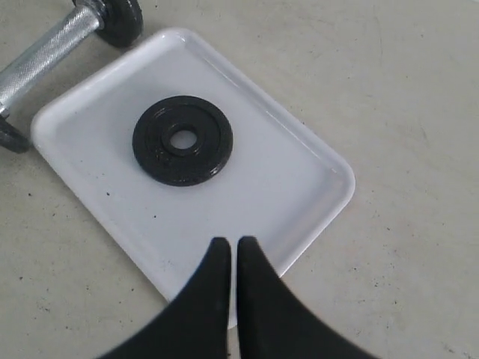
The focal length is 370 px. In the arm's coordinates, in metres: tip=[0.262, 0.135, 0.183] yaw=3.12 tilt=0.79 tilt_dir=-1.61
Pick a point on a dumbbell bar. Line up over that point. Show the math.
Dumbbell bar: pixel (115, 19)
Going straight down, the gripper lands at: (225, 306)
Error right in the image ≈ -0.113 m
Error up in the image ≈ 0.253 m
Image right, in the arm's axes = (cos(yaw), sin(yaw)) = (cos(3.12), sin(3.12)) = (-1.000, 0.022)
Image up, in the arm's axes = (-sin(yaw), cos(yaw)) = (-0.022, -1.000)
Move = error right · image right + error up · image up = -0.113 · (-1.000, 0.022) + 0.253 · (-0.022, -1.000) = (0.107, -0.255) m
New position = tip + move = (0.262, 0.135) + (0.107, -0.255) = (0.369, -0.120) m
Length of the move = √(0.107² + (-0.255)²) = 0.277 m
Lined up before the move (within 0.02 m)? 0.277 ≥ 0.02, so no
